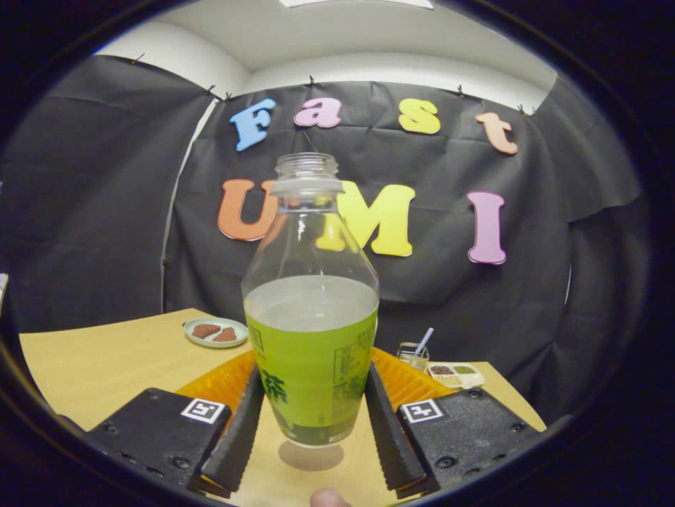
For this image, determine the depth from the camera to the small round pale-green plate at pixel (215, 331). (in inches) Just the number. 23.9
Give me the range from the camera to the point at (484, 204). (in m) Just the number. 0.684
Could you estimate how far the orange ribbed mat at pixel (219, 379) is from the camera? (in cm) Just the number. 8.8
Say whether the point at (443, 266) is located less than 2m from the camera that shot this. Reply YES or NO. YES
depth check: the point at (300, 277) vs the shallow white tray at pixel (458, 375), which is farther shallow white tray at pixel (458, 375)
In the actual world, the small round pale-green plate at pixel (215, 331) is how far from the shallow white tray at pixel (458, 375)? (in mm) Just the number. 744
